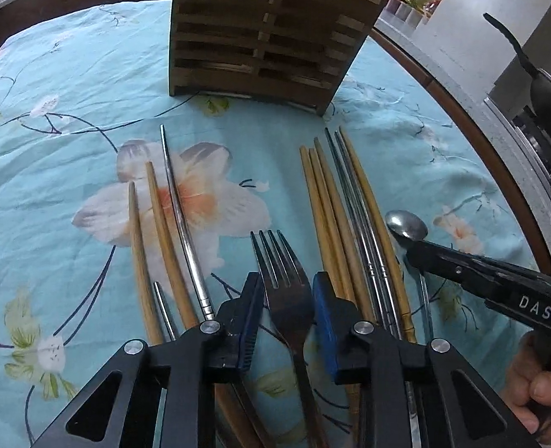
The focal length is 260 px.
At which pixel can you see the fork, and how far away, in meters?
(284,274), 0.134 meters

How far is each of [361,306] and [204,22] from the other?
21.0 centimetres

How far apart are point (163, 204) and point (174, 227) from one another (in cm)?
1.6

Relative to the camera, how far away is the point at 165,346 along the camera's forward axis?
71mm

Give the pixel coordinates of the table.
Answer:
(48, 115)

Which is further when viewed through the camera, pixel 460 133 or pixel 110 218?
pixel 460 133

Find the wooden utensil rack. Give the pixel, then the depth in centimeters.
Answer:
(269, 24), 13.9 centimeters

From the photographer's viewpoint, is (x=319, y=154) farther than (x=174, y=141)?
Yes

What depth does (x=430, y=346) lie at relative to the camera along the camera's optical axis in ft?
0.210

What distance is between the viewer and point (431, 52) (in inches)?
23.71

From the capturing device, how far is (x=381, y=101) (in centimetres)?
27.2

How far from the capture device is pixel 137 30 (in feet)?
0.739

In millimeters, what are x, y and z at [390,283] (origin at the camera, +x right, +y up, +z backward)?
(72, -38, -148)

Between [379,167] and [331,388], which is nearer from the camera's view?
[331,388]

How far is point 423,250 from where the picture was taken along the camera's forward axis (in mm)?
151

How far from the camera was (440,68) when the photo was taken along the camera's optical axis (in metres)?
0.358

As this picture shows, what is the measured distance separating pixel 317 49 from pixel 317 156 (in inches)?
3.37

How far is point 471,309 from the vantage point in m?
0.160

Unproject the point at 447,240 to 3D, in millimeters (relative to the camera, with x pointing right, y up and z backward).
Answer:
(150, -16, -188)

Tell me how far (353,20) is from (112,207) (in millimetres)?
201
